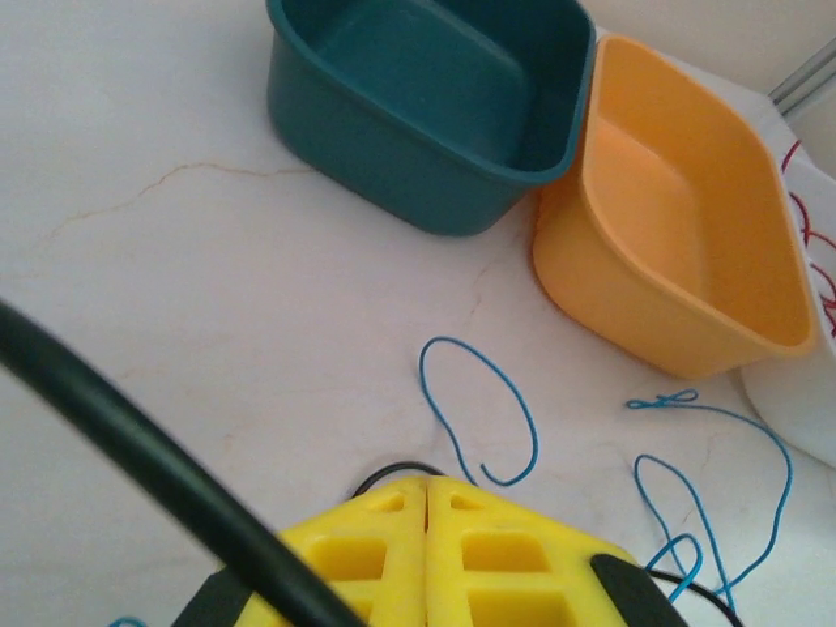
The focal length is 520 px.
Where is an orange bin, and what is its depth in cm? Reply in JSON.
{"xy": [627, 314], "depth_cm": 26.8}
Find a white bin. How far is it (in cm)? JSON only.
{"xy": [790, 392], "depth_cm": 30.1}
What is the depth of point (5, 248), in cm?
18.6
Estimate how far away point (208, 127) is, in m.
0.25
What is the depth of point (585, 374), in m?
0.28
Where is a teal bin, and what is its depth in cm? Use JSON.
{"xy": [379, 157], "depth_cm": 24.0}
